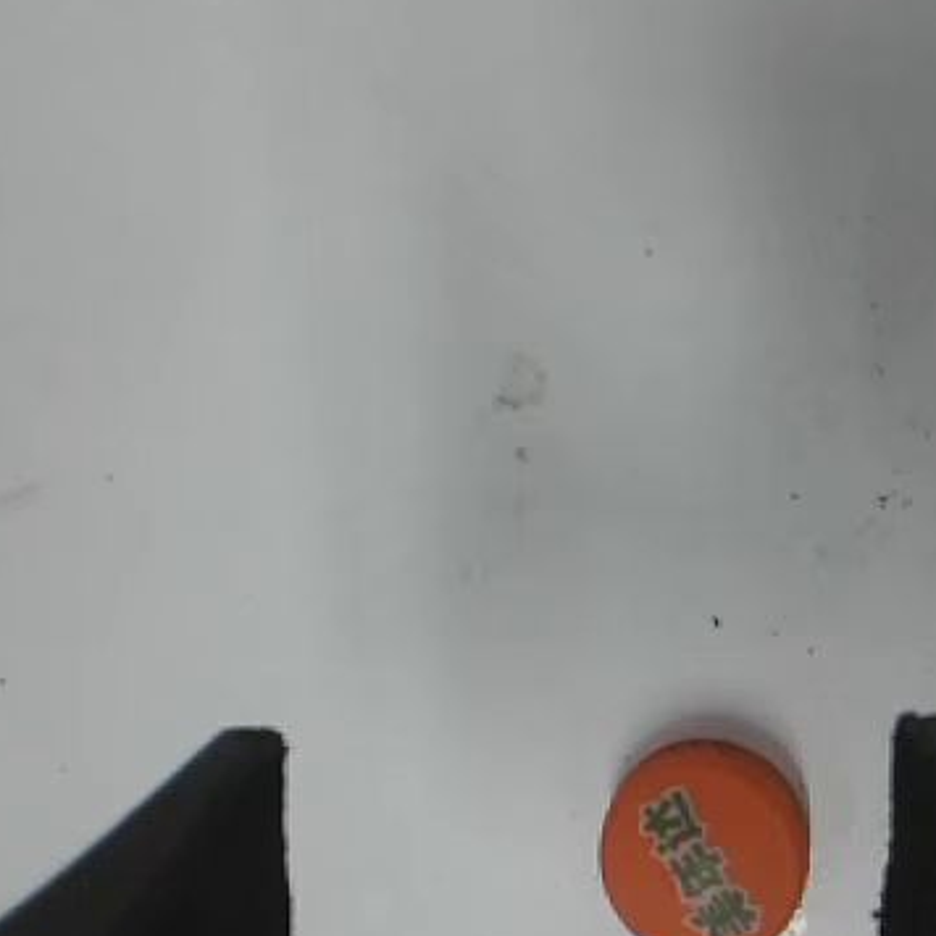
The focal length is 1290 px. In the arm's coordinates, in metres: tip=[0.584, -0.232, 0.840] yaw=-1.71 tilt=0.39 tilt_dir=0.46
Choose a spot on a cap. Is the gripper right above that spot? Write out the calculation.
Cap: pixel (703, 850)
Going straight down, the gripper lands at: (687, 669)
Gap right in the picture: about 0.004 m
Gap up in the picture: about -0.026 m
Picture right, in the arm's axes = (cos(yaw), sin(yaw)) = (cos(-1.71), sin(-1.71)) = (-0.139, -0.990)
Picture up, in the arm's axes = (-sin(yaw), cos(yaw)) = (0.990, -0.139)
Move = gap right * picture right + gap up * picture up = 0.004 * (-0.139, -0.990) + (-0.026) * (0.990, -0.139) = (-0.026, 0.000) m
Goal = tip + move = (0.584, -0.232) + (-0.026, 0.000) = (0.558, -0.232) m
Distance to move = sqrt((-0.026)^2 + 0.000^2) = 0.026 m
Lined up (within 0.02 m)? 0.026 >= 0.02, so no
